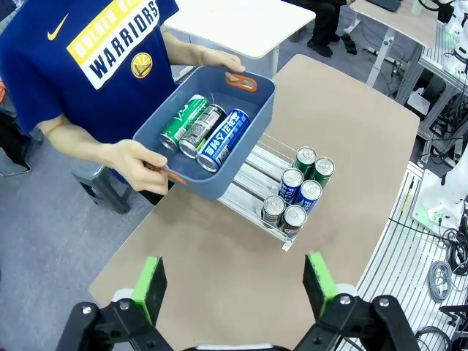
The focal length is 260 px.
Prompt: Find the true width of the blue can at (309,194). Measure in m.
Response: 0.047 metres

